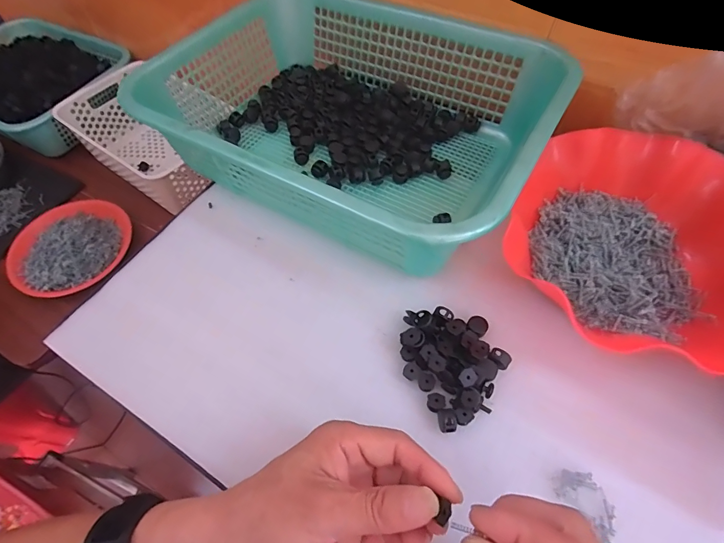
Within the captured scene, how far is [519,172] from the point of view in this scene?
1.016 ft

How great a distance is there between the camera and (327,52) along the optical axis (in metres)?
0.543

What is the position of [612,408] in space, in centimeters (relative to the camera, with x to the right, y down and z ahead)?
(18.9, 10.4, 30.8)

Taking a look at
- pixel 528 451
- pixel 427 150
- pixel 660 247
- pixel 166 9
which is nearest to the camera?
pixel 528 451

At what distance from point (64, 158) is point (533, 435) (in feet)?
3.148

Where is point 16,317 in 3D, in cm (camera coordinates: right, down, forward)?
(-57.9, 7.8, 63.5)

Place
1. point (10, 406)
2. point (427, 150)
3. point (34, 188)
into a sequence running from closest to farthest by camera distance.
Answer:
1. point (427, 150)
2. point (34, 188)
3. point (10, 406)

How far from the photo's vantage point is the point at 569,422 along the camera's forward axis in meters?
0.305

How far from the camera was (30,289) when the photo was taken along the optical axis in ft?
1.946

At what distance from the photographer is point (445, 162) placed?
1.423 ft

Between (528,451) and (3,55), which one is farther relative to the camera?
(3,55)

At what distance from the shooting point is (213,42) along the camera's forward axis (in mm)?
463

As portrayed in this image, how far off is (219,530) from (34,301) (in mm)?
638

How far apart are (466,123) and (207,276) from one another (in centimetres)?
34.5

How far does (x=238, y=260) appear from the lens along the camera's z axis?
1.329 feet

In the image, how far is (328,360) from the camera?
1.222 feet

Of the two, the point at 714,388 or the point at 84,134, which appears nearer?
the point at 714,388

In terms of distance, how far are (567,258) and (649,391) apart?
12.0 centimetres

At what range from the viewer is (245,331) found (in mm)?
397

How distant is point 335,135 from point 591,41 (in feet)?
0.883

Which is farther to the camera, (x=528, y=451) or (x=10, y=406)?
(x=10, y=406)

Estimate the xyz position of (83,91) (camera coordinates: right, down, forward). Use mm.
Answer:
(-534, -343, 745)

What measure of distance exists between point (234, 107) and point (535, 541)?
0.531m
